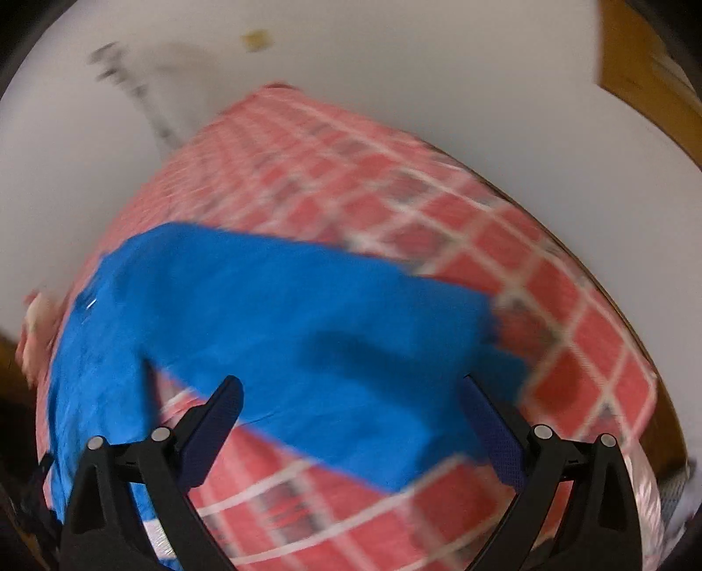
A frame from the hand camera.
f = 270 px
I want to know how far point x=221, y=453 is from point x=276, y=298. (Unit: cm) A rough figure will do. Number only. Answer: 14
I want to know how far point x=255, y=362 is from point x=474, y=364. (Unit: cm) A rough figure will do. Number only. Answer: 15
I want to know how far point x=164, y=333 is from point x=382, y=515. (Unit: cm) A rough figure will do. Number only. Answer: 24
